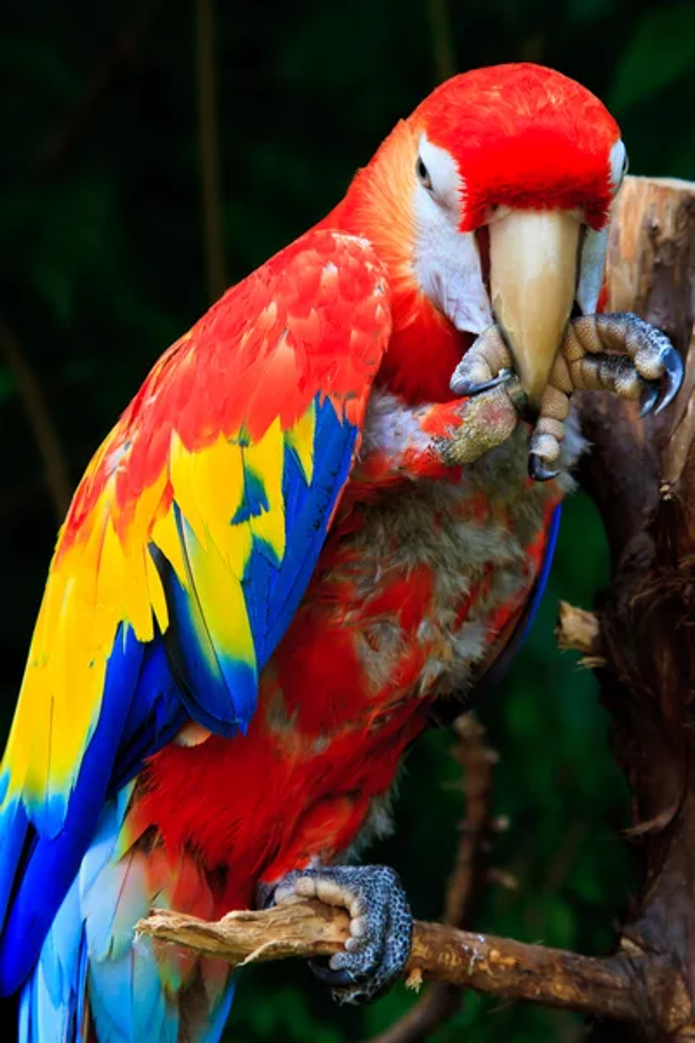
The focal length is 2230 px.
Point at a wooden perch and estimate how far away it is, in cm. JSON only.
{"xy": [428, 956], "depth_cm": 81.2}
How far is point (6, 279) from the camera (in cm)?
119.1
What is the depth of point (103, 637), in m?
0.797
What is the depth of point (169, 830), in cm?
82.4
